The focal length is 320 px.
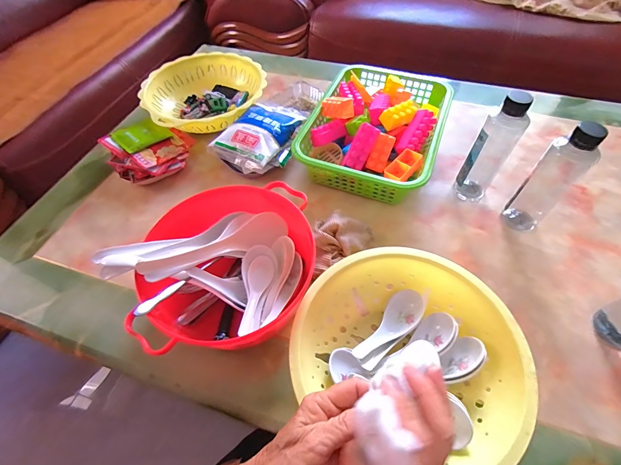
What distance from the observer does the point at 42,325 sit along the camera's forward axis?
1.458 feet

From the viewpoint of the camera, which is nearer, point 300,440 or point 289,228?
point 300,440

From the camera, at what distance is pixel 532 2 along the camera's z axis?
3.419 feet

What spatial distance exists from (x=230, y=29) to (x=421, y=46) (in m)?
0.79

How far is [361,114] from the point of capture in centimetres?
56.1

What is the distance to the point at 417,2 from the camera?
1191mm

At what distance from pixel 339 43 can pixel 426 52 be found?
0.32 m

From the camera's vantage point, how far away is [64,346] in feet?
1.46

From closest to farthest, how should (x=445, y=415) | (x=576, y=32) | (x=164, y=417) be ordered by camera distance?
(x=445, y=415)
(x=164, y=417)
(x=576, y=32)

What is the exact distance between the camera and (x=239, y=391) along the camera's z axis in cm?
38.8

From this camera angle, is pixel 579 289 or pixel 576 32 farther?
pixel 576 32

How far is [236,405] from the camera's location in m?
0.38

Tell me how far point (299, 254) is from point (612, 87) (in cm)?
95.2

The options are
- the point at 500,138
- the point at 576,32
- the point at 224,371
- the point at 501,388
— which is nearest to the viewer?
the point at 501,388

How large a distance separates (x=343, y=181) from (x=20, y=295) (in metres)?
0.52

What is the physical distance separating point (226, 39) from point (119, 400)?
138.3 centimetres

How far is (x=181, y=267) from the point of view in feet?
1.26

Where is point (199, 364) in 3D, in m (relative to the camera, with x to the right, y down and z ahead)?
(-0.137, 0.164, 0.397)

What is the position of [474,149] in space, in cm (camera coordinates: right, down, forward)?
(24.9, -12.5, 48.8)

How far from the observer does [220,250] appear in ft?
1.38

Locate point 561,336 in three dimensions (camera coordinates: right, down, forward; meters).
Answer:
(0.321, 0.133, 0.411)

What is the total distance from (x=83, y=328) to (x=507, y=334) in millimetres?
542

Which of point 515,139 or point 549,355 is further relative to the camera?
point 515,139
